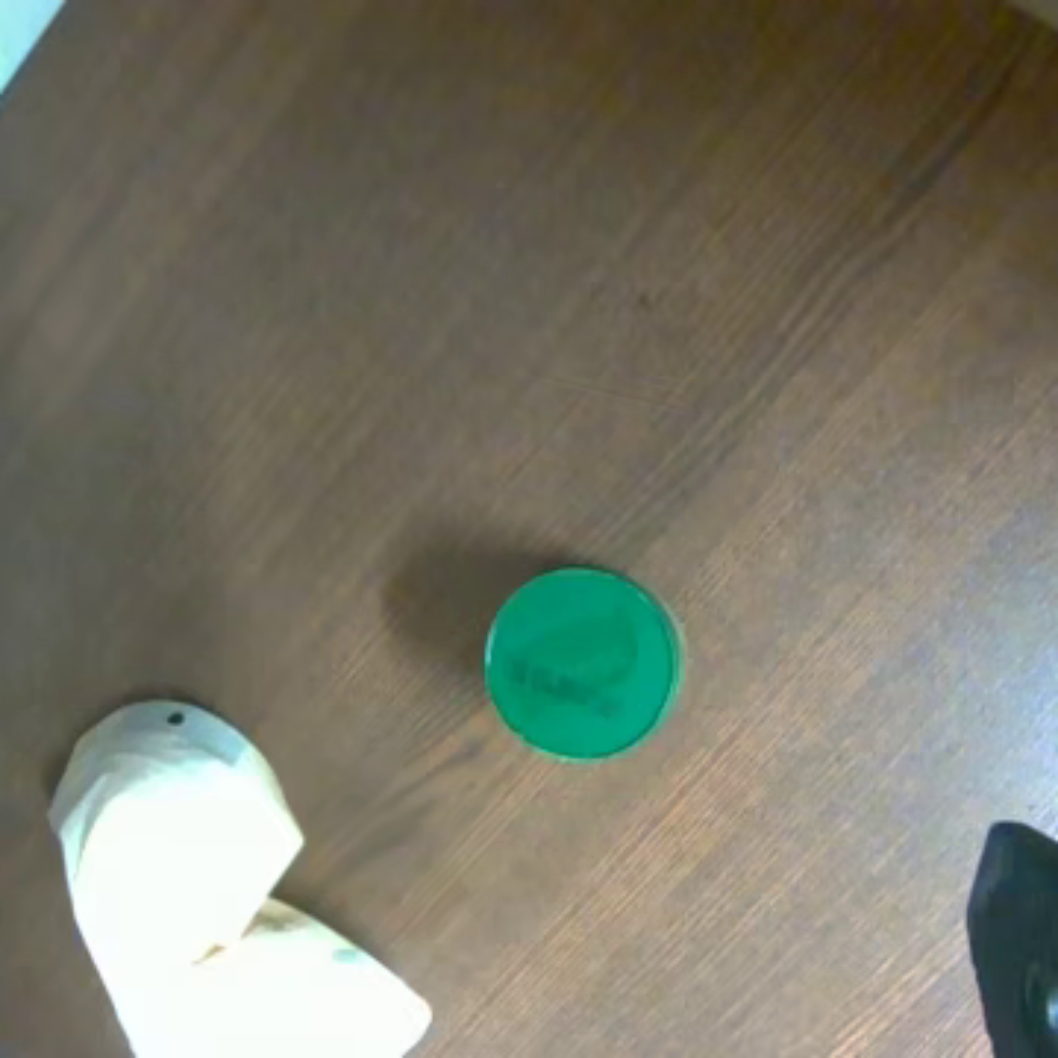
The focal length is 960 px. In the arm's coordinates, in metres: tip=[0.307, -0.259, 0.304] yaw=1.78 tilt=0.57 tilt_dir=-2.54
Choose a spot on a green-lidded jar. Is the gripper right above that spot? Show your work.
Green-lidded jar: at (586, 648)
Where the gripper would land: (658, 695)
Offset right in the image ~ -0.024 m
Offset up in the image ~ 0.016 m
Image right, in the arm's axes = (cos(yaw), sin(yaw)) = (cos(1.78), sin(1.78)) = (-0.208, 0.978)
Image up, in the arm's axes = (-sin(yaw), cos(yaw)) = (-0.978, -0.208)
Move = offset right * image right + offset up * image up = -0.024 * (-0.208, 0.978) + 0.016 * (-0.978, -0.208) = (-0.011, -0.027) m
Target = tip + move = (0.307, -0.259) + (-0.011, -0.027) = (0.296, -0.286) m
Length of the move = sqrt((-0.011)**2 + (-0.027)**2) = 0.029 m
Lined up (within 0.02 m)? 0.029 >= 0.02, so no
